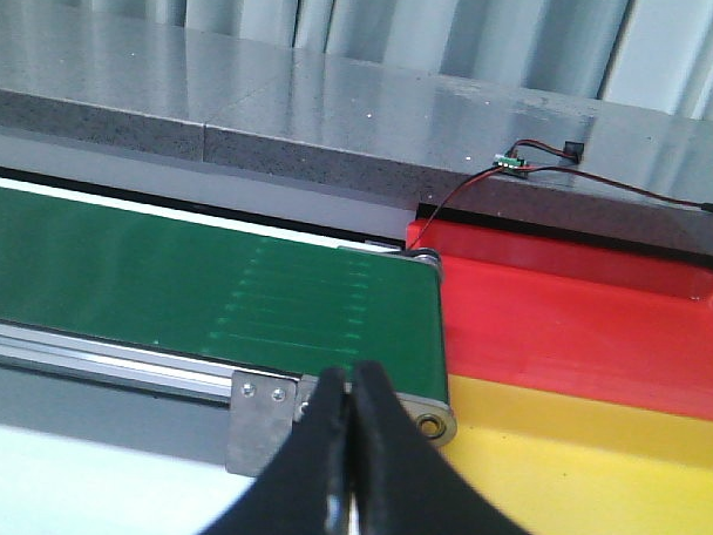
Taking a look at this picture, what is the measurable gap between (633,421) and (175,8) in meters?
1.069

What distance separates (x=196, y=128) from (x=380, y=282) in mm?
280

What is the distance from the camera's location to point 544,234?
58.5 centimetres

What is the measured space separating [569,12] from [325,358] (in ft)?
3.220

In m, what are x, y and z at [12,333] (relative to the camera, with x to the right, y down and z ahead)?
(-0.175, 0.034, 0.294)

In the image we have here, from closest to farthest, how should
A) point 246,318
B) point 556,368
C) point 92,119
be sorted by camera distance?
1. point 246,318
2. point 556,368
3. point 92,119

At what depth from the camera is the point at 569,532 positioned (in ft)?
1.046

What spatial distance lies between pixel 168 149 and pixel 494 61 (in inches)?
29.57

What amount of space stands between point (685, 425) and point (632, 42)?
2.875 feet

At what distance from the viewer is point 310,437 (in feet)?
0.279

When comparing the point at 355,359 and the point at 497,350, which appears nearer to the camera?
the point at 355,359

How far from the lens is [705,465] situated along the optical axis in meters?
0.378

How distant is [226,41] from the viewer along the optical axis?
102.0cm

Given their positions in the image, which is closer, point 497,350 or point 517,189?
point 497,350

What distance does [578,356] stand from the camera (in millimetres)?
472

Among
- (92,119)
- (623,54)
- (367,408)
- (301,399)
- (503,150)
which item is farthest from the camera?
(623,54)

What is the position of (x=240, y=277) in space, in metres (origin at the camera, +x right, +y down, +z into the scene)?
(-0.074, 0.006, 0.368)

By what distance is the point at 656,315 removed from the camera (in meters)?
0.553

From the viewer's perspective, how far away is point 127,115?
55.7 centimetres

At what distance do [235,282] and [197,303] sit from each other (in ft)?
0.112

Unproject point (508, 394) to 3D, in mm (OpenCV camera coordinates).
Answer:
(98, 82, 377)

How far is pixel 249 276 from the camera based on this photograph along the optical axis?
37.1 cm
